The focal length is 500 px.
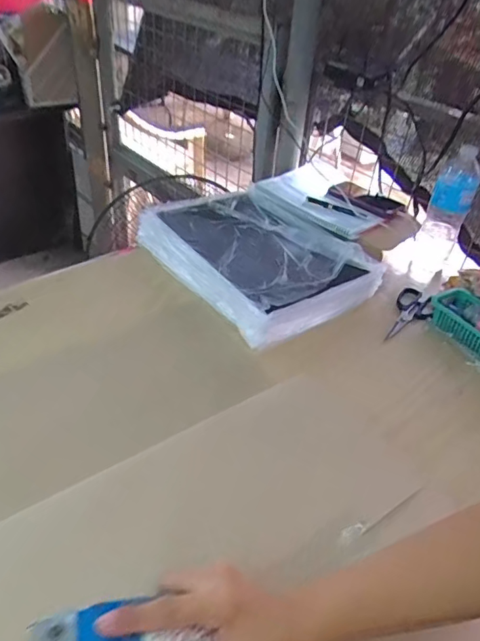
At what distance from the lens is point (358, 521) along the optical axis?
1.782 ft

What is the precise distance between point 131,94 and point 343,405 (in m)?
1.65

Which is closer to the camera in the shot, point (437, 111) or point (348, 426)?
point (348, 426)

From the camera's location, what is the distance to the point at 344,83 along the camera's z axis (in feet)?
3.92

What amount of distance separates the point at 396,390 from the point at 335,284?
22.9 centimetres

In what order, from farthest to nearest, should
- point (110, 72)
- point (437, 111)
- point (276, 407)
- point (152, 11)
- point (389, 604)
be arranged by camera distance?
point (110, 72) > point (152, 11) > point (437, 111) > point (276, 407) > point (389, 604)

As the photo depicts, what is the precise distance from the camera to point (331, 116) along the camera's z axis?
1.24 m

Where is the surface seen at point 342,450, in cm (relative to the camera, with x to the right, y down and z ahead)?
(13.3, 16.8, 64.2)

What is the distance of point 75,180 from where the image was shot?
2581mm

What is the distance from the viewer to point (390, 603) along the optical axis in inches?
14.89

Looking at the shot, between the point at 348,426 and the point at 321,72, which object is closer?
the point at 348,426

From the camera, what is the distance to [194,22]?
1393 millimetres

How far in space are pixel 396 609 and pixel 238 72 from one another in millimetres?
1330

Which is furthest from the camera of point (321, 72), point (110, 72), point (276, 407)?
point (110, 72)

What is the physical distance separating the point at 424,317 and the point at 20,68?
6.696 feet

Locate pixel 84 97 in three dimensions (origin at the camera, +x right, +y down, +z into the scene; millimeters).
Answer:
(-669, -958, 2131)

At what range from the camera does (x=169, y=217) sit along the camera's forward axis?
1.05 meters

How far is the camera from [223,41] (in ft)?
4.36

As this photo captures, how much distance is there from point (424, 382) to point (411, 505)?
0.29 metres

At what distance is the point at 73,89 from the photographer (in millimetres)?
2151

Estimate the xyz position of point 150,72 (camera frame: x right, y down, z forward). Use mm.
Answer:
(-309, -857, 1719)

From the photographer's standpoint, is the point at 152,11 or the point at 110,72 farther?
the point at 110,72

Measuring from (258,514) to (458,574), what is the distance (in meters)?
0.23
